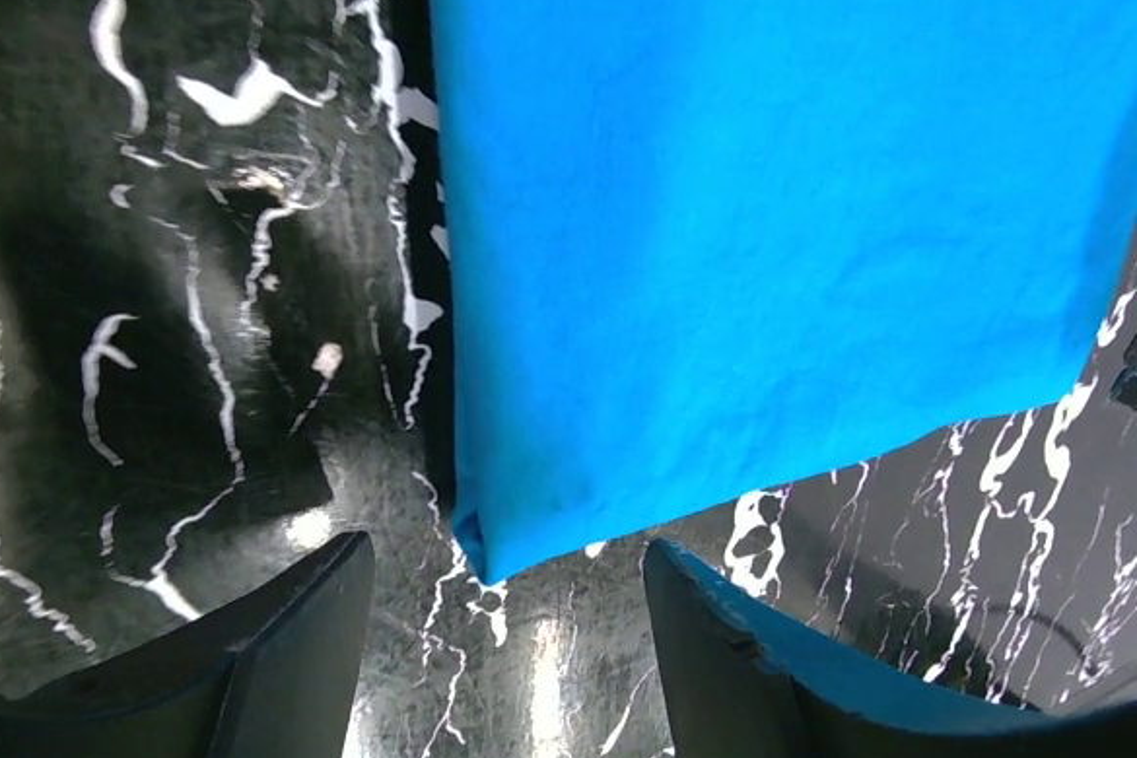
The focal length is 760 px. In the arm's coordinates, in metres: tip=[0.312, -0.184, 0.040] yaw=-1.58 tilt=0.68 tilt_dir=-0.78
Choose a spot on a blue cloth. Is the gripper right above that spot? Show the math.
Blue cloth: pixel (776, 234)
Spot straight below the gripper: (469, 525)
Error right in the picture ~ 0.076 m
Error up in the picture ~ 0.058 m
Picture right, in the arm's axes = (cos(yaw), sin(yaw)) = (cos(-1.58), sin(-1.58)) = (-0.009, -1.000)
Picture up, in the arm's axes = (-sin(yaw), cos(yaw)) = (1.000, -0.009)
Move = error right * picture right + error up * picture up = 0.076 * (-0.009, -1.000) + 0.058 * (1.000, -0.009) = (0.057, -0.077) m
New position = tip + move = (0.312, -0.184) + (0.057, -0.077) = (0.369, -0.261) m
Length of the move = sqrt(0.057**2 + (-0.077)**2) = 0.096 m
Lined up (within 0.02 m)? 0.096 >= 0.02, so no
